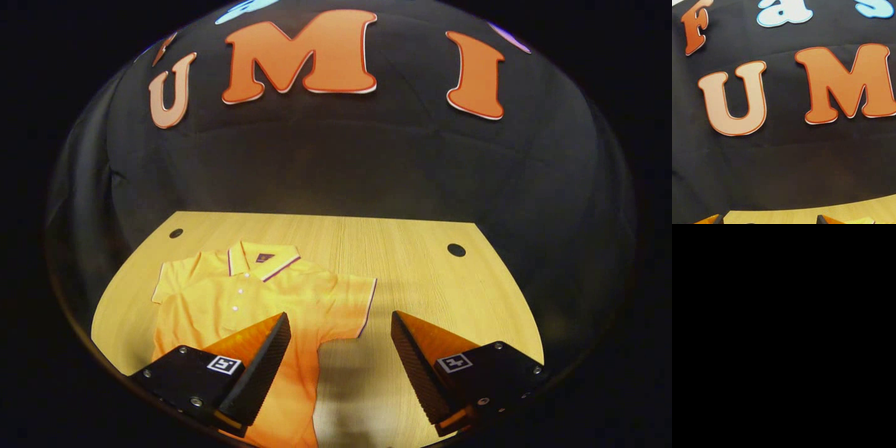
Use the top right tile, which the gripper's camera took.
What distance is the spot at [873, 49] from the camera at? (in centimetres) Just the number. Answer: 60.8
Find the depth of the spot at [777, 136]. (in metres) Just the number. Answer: 0.685
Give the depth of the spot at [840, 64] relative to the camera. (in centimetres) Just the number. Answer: 63.0
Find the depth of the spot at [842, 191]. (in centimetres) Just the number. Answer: 66.1
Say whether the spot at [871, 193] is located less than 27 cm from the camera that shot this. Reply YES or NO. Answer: NO
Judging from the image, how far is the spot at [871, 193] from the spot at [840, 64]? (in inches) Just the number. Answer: 23.3
